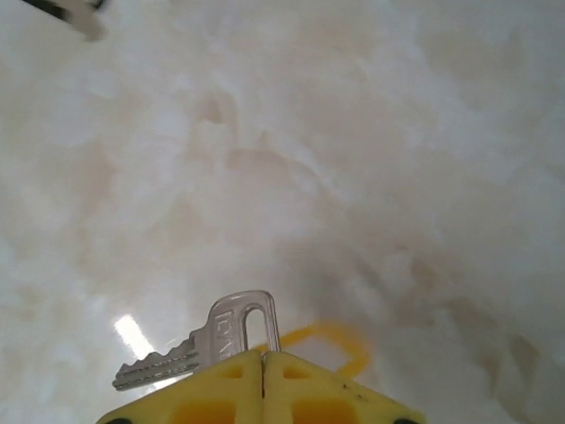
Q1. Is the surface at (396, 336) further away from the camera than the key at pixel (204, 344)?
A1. Yep.

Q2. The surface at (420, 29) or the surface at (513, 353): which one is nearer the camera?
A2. The surface at (513, 353).

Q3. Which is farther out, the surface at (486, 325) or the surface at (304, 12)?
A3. The surface at (304, 12).

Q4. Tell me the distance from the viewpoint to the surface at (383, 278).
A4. 0.140m.

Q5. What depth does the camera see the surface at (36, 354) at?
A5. 0.158m.

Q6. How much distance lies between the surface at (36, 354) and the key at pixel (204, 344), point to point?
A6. 0.096m.

